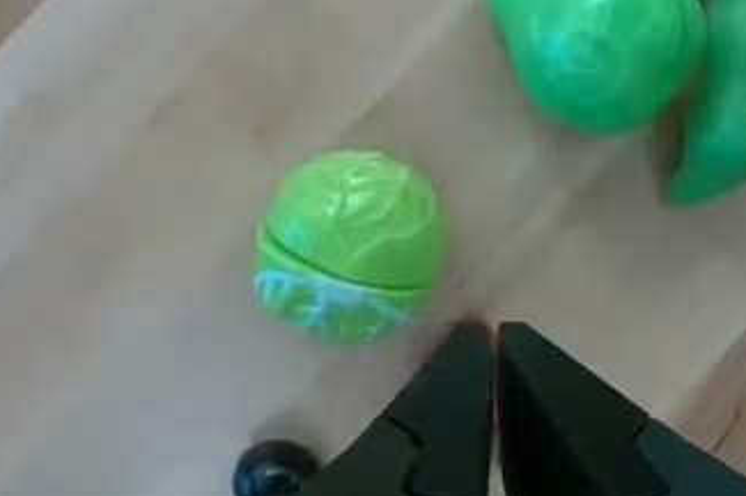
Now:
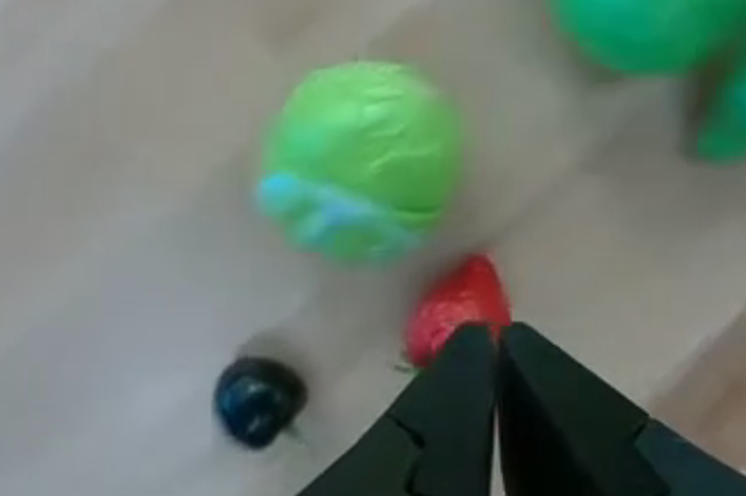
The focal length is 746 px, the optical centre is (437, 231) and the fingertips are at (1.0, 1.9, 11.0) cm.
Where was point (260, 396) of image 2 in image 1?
[277, 479]
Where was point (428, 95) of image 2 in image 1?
[406, 178]
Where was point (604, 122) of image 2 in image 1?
[578, 180]
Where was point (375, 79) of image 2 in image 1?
[354, 168]
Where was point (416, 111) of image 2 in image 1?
[397, 194]
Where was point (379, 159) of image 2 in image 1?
[366, 244]
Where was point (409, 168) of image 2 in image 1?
[396, 250]
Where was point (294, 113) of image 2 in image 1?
[281, 209]
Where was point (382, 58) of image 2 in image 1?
[359, 147]
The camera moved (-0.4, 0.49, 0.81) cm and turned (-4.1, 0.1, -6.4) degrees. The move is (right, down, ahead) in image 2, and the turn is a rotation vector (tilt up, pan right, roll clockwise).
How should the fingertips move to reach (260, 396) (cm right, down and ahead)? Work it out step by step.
Same point in image 1: (277, 479)
Lens distortion: small
Without the rotation = (277, 479) rotated by (4.1, -0.1, 6.4) degrees = (256, 402)
Parallax in y = 402 - 396 = 6 px, too small to triangulate
Depth ≈ 20.5 cm
Right of the camera = (x - centre x) × depth / focal length = (260 - 437) × 20.5 / 746 = -4.9 cm
Down from the camera = (y - centre y) × depth / focal length = (396 - 231) × 20.5 / 746 = 4.5 cm
Offset = (right, down, depth) - fingertips = (-4.9, 4.5, 20.5) - (1.0, 1.9, 11.0) = (-5.9, 2.6, 9.5) cm
Is that point where the fingertips would close? no
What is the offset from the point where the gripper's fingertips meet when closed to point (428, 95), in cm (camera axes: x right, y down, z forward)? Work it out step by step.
Same point in image 1: (406, 178)
Lens distortion: small
Without the rotation = (406, 178) rotated by (4.1, -0.1, 6.4) degrees = (414, 121)
Parallax in y = 121 - 95 = 26 px
Pixels from centre = 121 - 231 = -110 px
Depth = (focal length × move down - pixels from centre × move ahead) / parallax = (746 × 0.49 - (-110) × 0.81) / 26 = (365.54 - (-89.1)) / 26 = 454.64 / 26 = 17.5 cm
Right of the camera = (x - centre x) × depth / focal length = (428 - 437) × 17.5 / 746 = -0.2 cm
Down from the camera = (y - centre y) × depth / focal length = (95 - 231) × 17.5 / 746 = -3.2 cm
Offset = (right, down, depth) - fingertips = (-0.2, -3.2, 17.5) - (1.0, 1.9, 11.0) = (-1.2, -5.1, 6.5) cm
Is that point where the fingertips would close? no
